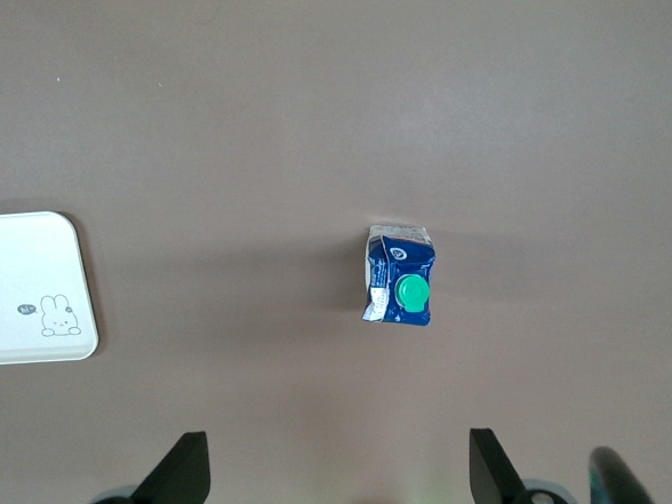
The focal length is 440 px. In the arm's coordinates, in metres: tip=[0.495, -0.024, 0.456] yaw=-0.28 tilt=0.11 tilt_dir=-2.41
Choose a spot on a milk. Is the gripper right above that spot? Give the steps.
Milk: pixel (399, 290)
Going straight down, the gripper lands at: (370, 281)
Offset right in the image: about 0.028 m
Offset up in the image: about -0.010 m
Image right, in the arm's axes = (cos(yaw), sin(yaw)) = (cos(-0.28), sin(-0.28)) = (0.961, -0.276)
Image up, in the arm's axes = (-sin(yaw), cos(yaw)) = (0.276, 0.961)
Move = offset right * image right + offset up * image up = 0.028 * (0.961, -0.276) + (-0.010) * (0.276, 0.961) = (0.024, -0.017) m
Goal = tip + move = (0.495, -0.024) + (0.024, -0.017) = (0.519, -0.041) m
Distance to move = sqrt(0.024^2 + (-0.017)^2) = 0.029 m
Lined up (within 0.02 m)? 0.029 >= 0.02, so no
